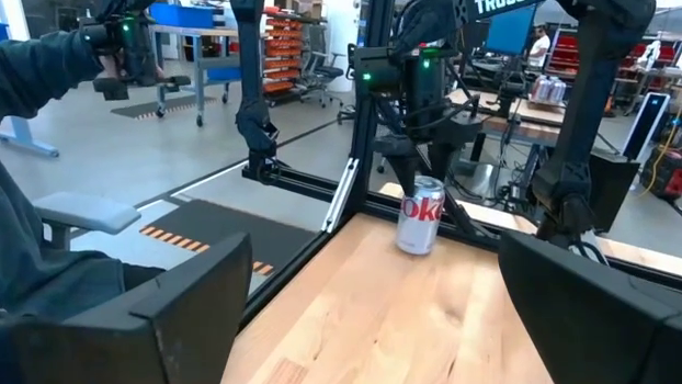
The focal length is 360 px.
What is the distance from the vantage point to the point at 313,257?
0.568m

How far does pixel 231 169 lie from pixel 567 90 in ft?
7.939

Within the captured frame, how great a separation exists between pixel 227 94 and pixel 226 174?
261.3 cm

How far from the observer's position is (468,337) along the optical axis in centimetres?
44.2

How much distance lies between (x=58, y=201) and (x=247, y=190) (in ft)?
6.304

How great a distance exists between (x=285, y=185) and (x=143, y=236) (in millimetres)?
1527

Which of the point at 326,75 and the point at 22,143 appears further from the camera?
the point at 326,75

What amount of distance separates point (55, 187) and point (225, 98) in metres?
2.902

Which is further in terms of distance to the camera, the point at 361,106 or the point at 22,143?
the point at 22,143

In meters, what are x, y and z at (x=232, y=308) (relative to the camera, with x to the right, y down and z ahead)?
(-0.028, 0.030, 0.091)

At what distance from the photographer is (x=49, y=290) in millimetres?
496

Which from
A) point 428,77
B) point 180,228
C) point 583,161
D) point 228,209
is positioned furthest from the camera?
point 228,209

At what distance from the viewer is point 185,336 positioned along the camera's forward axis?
7.0cm

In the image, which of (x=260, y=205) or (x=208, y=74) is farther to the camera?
(x=208, y=74)

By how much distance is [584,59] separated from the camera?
0.499m

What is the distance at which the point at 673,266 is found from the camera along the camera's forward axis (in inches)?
25.46

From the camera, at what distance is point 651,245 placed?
2.455 m

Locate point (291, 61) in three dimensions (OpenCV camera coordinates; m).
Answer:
(-0.736, -1.921, 5.231)

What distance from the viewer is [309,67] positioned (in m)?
5.420

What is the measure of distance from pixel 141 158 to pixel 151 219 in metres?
1.065

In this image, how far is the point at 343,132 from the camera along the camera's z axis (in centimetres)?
427.8

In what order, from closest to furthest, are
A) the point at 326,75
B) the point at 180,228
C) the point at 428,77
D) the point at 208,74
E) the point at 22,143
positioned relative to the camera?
the point at 428,77 < the point at 180,228 < the point at 22,143 < the point at 208,74 < the point at 326,75

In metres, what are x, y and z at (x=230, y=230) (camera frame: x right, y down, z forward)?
(-0.647, 0.228, 2.086)
